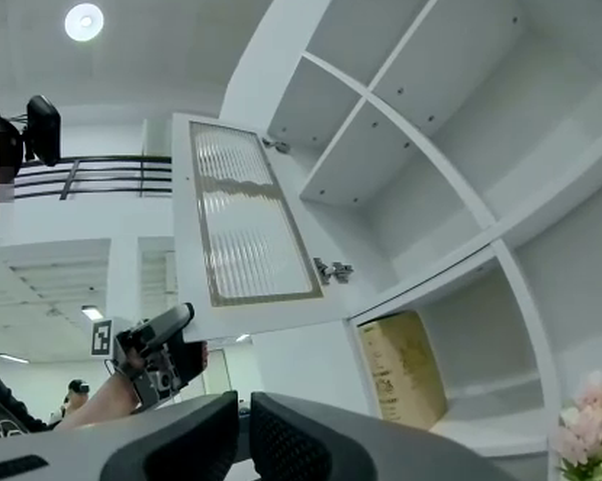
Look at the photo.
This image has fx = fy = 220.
- Is it the spot at [135, 275] or the spot at [401, 177] that's closer to the camera?
- the spot at [401, 177]
- Is it the spot at [54, 248] or the spot at [402, 293] that's closer to the camera?
- the spot at [402, 293]
- Is it the spot at [380, 384] or the spot at [51, 375] that's closer to the camera?
- the spot at [380, 384]
- Quick one: depth of the spot at [338, 187], in cm?
- approximately 61.3 cm
- In the actual world, the spot at [51, 375] is how far from the spot at [401, 177], in cm?
- approximately 652.1 cm
